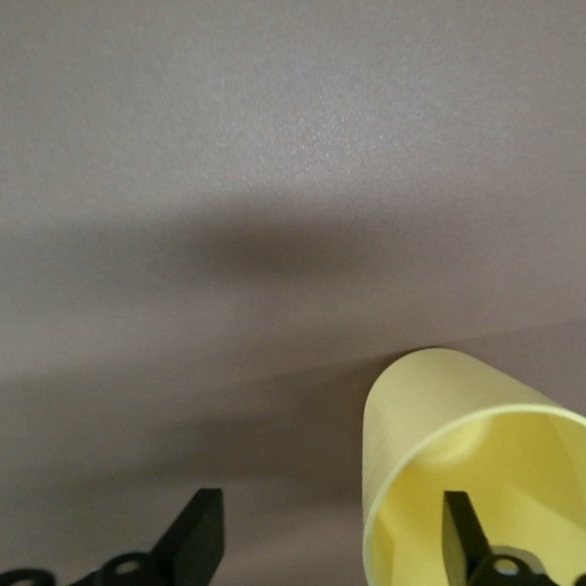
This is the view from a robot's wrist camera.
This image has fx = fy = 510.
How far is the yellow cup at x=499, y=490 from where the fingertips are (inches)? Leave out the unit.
2.7
